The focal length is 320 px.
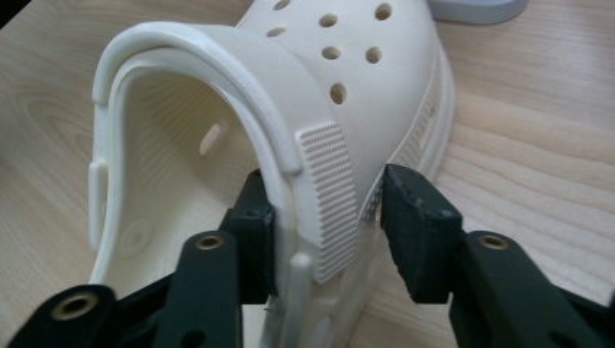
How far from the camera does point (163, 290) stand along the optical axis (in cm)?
6.5

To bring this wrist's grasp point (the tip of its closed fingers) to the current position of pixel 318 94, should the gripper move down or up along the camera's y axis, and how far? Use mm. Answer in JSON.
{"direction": "up", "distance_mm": 27}

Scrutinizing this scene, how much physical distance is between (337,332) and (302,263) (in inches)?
1.44

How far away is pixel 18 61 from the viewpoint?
32.4 centimetres

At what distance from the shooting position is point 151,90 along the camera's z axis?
107mm

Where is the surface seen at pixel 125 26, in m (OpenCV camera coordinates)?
(-0.170, -0.138, 0.294)

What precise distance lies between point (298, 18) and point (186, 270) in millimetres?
100

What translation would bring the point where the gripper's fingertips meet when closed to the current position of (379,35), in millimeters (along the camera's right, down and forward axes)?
(17, -56, 1)

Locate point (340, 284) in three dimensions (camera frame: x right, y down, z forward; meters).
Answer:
(0.010, 0.032, 0.090)

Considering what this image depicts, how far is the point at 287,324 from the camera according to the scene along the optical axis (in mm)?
84

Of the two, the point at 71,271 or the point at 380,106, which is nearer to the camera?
the point at 380,106

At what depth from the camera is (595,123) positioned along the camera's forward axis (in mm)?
140

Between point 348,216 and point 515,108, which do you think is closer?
point 348,216

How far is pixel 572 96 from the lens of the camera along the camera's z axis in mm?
148

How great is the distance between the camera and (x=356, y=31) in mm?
113

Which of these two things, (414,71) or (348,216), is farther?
(414,71)

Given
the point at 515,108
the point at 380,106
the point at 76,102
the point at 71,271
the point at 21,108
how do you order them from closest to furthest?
1. the point at 380,106
2. the point at 515,108
3. the point at 71,271
4. the point at 76,102
5. the point at 21,108

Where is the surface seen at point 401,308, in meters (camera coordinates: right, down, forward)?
(0.039, 0.056, 0.130)

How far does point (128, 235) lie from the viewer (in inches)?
5.44

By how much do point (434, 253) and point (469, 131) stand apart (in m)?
0.106

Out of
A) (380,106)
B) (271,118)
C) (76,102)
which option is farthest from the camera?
(76,102)

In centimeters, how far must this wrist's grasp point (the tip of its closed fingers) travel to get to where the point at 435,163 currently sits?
6.2

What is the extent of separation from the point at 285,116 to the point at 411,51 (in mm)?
67

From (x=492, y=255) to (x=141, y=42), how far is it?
0.332 ft

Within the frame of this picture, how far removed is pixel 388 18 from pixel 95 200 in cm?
13.6

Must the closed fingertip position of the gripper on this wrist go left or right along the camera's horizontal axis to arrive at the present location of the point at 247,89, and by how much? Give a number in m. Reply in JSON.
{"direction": "left", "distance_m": 0.023}

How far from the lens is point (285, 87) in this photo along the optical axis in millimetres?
79
